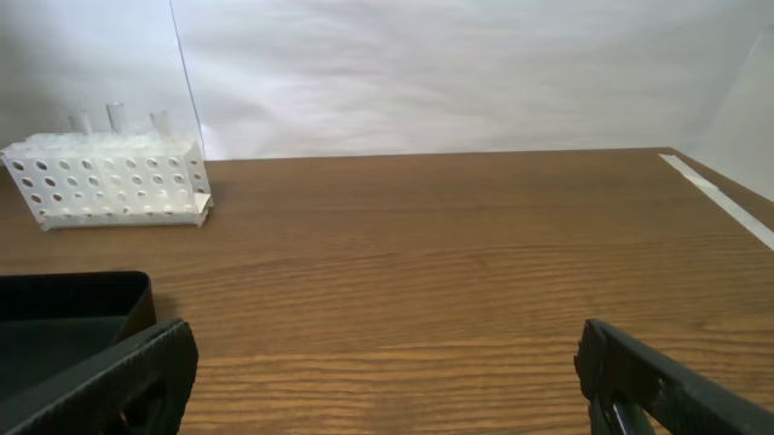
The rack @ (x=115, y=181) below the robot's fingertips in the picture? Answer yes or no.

no

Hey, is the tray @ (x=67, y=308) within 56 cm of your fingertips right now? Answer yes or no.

yes

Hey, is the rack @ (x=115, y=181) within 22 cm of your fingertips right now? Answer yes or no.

no

